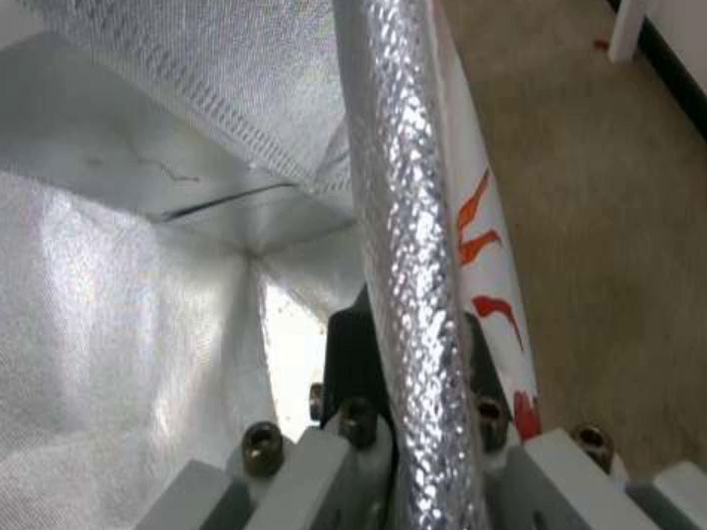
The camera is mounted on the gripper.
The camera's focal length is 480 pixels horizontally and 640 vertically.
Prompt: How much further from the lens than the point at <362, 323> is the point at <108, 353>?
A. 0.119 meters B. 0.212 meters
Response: A. 0.119 meters

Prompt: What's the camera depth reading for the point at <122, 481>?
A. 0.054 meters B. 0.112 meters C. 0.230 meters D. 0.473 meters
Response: C. 0.230 meters

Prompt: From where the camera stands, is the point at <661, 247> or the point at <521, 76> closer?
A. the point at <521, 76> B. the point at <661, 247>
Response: B. the point at <661, 247>

